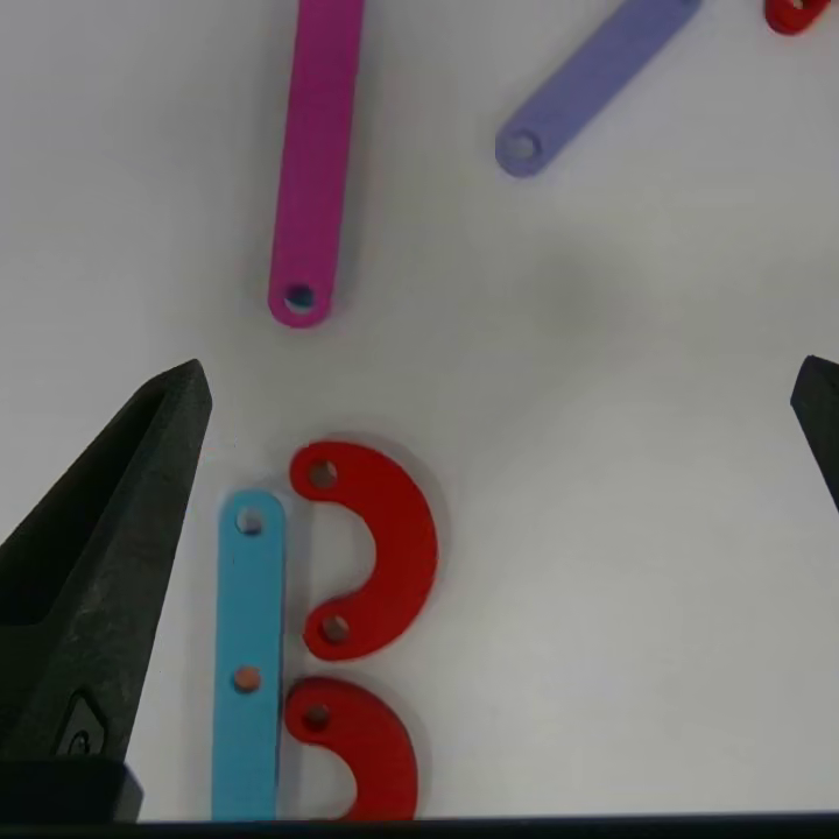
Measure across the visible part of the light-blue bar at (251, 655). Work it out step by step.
Actual size ≈ 2.1 cm
Edge pixels: (216, 654), (282, 656)
Size in the image = √((282 - 216)² + (656 - 654)²) = 66 px
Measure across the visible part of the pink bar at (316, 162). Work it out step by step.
Actual size ≈ 2.0 cm
Edge pixels: (282, 159), (347, 166)
Size in the image = √((347 - 282)² + (166 - 159)²) = 65 px
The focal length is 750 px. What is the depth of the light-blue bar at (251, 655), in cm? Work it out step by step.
Distance = focal length × actual size / size in the image = 750 × 2.1 / 66 = 23.9 cm
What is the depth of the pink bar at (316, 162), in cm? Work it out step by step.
Distance = focal length × actual size / size in the image = 750 × 2.0 / 65 = 23.1 cm
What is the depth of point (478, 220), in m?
0.25
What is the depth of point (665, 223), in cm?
25.1
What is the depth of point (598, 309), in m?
0.25
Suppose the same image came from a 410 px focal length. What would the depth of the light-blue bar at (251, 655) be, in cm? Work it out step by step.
Distance = focal length × actual size / size in the image = 410 × 2.1 / 66 = 13.0 cm
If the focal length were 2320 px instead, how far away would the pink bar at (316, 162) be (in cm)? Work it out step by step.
Distance = focal length × actual size / size in the image = 2320 × 2.0 / 65 = 71.4 cm
